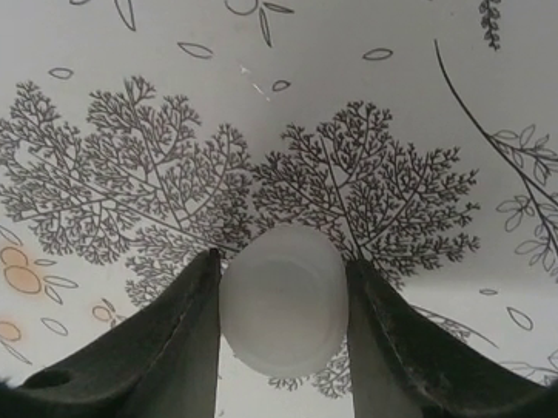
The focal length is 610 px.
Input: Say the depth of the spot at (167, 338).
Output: around 0.093m
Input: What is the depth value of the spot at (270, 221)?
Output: around 0.147m
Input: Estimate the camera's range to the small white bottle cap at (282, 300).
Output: around 0.139m
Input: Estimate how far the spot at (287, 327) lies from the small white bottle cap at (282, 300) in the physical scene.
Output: around 0.007m
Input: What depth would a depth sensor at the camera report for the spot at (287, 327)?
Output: around 0.140m
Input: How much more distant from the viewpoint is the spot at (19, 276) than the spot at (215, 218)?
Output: around 0.025m
